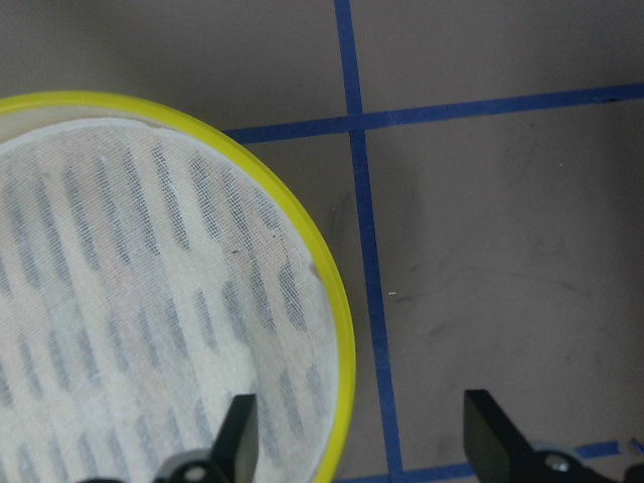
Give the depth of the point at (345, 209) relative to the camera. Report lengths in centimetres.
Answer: 30.7cm
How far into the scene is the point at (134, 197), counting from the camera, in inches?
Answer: 9.0in
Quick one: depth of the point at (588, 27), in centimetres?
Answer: 31.1cm
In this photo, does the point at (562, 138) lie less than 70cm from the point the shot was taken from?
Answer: yes
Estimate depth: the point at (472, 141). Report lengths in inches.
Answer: 12.2in
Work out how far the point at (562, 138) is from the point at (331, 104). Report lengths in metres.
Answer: 0.157m
